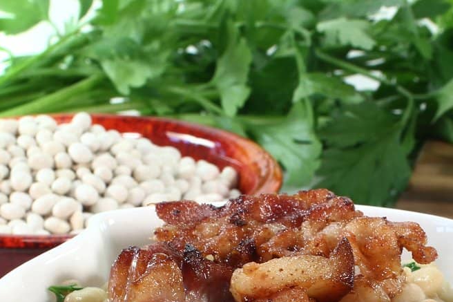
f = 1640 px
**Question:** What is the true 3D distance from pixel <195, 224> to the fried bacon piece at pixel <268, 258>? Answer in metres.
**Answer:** 0.027 metres or so.

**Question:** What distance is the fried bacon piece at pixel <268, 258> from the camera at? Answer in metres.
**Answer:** The fried bacon piece at pixel <268, 258> sits about 0.438 metres away.

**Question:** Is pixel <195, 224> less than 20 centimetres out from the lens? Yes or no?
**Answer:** No

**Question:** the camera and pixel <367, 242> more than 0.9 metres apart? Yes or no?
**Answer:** No

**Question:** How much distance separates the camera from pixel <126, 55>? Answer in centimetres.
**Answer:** Looks like 77.2 centimetres.

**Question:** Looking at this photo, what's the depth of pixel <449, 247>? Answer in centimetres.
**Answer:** 49.2 centimetres or so.

